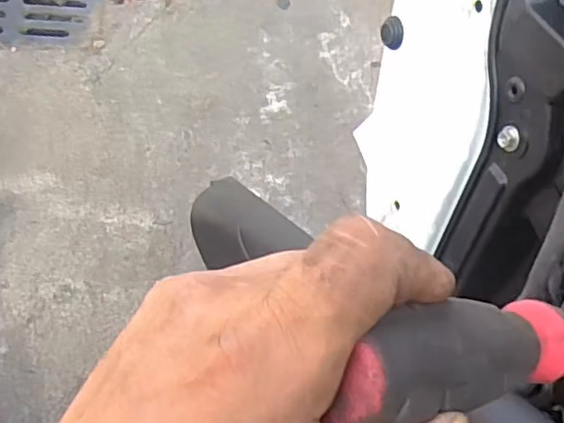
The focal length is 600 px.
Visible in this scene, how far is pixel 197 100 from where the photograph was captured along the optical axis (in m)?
1.316

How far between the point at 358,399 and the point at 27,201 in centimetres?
110.8

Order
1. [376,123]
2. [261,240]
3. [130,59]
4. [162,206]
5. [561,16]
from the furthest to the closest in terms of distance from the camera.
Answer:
[130,59] > [162,206] > [261,240] > [376,123] > [561,16]

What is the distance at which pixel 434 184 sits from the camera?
1.720ft

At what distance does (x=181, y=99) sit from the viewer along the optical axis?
130.6cm

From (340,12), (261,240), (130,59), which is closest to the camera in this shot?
(261,240)

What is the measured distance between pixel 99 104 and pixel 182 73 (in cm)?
20.6

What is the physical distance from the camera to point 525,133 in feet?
1.293

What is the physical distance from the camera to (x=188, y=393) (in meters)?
0.129

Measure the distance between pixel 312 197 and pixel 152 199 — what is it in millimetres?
326

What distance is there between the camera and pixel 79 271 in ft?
3.481

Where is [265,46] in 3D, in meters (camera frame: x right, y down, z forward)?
(-0.040, -0.391, 1.427)

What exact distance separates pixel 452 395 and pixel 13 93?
1.326 meters

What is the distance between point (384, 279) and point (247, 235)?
532mm

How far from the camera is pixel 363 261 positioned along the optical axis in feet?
0.445

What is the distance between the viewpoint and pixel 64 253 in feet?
3.533

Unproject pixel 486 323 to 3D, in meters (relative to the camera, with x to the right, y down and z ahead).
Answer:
(0.057, 0.031, 0.171)

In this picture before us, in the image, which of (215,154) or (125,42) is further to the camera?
(125,42)

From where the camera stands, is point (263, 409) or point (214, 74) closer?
point (263, 409)

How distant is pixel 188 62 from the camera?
54.13 inches

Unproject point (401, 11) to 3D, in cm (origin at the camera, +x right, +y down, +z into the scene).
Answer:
(9.5, -16.1, 49.5)

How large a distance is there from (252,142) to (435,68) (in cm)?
81.5
